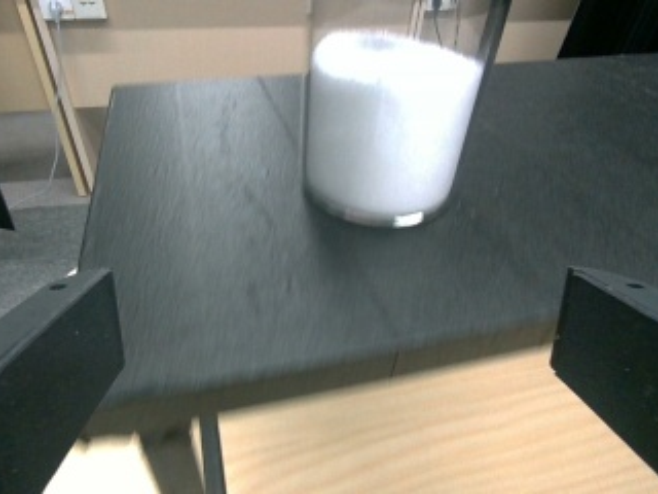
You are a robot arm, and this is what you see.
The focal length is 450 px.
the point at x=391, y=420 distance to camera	0.299 metres
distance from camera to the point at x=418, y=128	0.160 metres
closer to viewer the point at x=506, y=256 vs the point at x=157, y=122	The point at x=506, y=256
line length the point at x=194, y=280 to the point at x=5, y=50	1.373 metres
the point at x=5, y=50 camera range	1.123 metres
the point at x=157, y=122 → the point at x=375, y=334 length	0.171 metres
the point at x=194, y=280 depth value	0.156 metres
